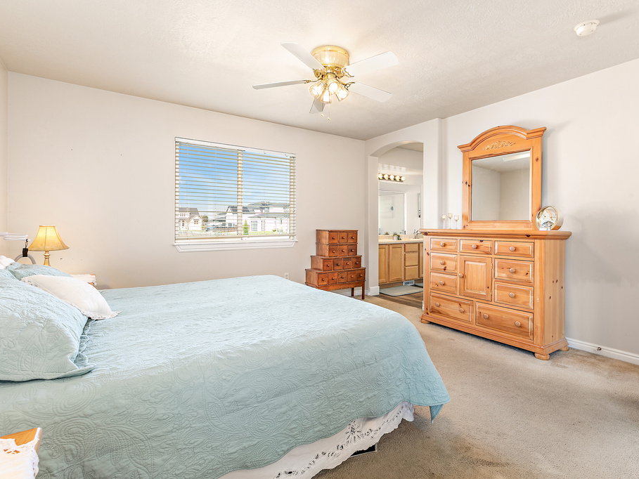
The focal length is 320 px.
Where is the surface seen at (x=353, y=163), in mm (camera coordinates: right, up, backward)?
(569, 1257, -5380)

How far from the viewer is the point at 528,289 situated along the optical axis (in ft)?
9.55

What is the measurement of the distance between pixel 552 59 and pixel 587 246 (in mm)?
1746

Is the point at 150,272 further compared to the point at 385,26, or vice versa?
the point at 150,272

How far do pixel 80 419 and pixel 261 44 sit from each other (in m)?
2.59

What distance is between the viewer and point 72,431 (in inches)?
40.0

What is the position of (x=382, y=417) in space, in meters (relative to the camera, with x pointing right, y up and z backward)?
(0.34, -0.95, -1.72)

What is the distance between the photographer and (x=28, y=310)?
1.22 metres

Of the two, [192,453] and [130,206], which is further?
[130,206]

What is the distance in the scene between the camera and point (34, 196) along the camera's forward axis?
327 cm

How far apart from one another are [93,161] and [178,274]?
149 centimetres

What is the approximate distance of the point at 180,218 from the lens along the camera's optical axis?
13.3 feet

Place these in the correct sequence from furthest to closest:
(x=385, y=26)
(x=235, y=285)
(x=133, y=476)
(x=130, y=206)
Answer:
(x=130, y=206) > (x=235, y=285) > (x=385, y=26) > (x=133, y=476)

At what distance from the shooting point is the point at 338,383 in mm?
1509

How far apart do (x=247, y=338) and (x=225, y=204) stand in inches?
123

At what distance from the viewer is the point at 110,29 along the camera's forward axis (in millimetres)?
2429

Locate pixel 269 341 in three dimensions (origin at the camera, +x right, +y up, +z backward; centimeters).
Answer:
(-22, -46, -148)

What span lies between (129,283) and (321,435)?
10.3ft

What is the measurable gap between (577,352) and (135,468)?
11.8ft

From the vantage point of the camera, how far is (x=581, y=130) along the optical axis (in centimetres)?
304

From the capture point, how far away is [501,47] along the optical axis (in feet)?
8.31

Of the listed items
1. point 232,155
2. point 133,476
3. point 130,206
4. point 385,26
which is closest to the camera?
point 133,476

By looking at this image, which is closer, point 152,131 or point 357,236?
point 152,131
